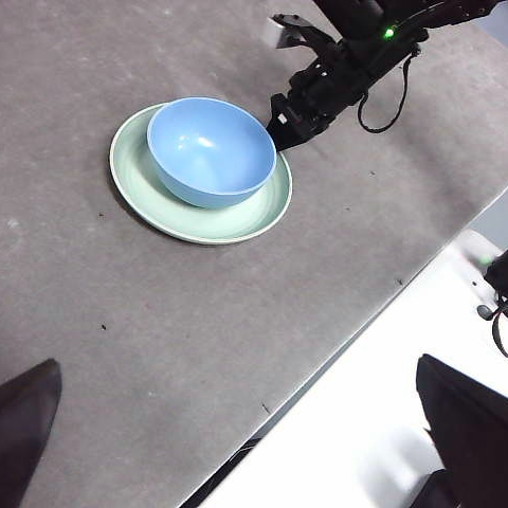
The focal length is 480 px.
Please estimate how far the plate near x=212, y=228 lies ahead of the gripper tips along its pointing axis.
0.376 m.
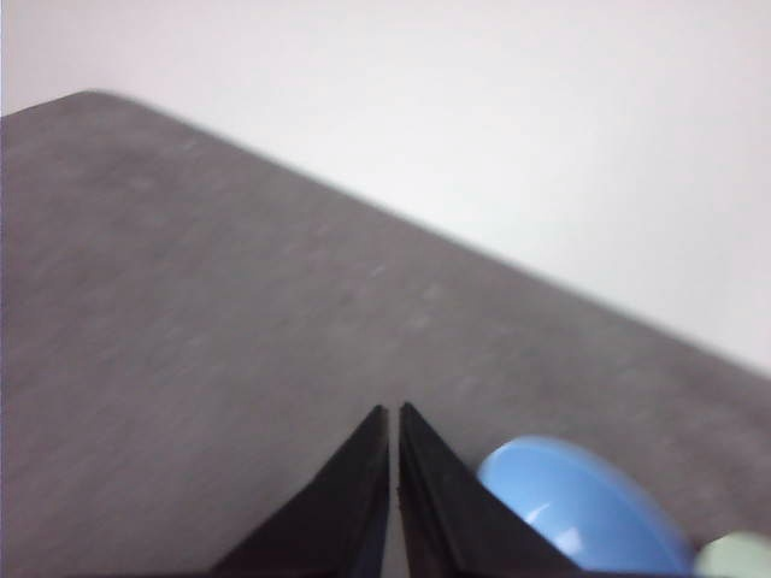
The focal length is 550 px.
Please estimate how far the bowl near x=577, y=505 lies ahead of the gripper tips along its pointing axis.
0.170 m.
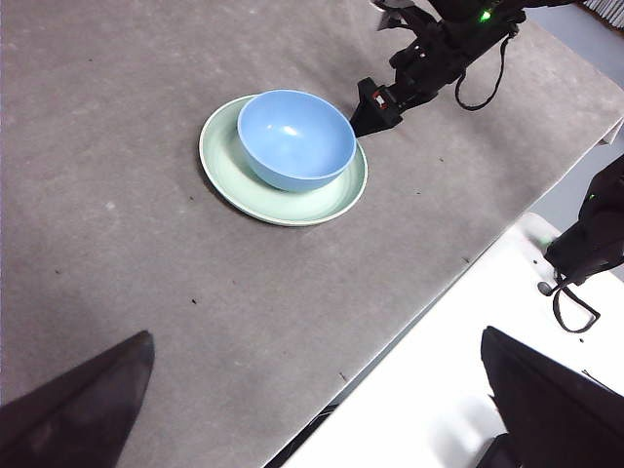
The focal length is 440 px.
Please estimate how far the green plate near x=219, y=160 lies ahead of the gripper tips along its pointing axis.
0.402 m.
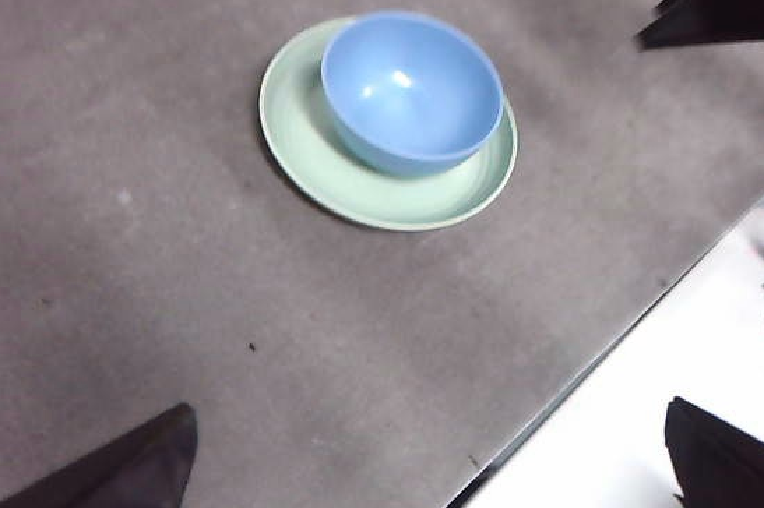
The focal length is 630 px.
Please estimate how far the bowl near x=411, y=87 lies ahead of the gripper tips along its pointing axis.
0.435 m.
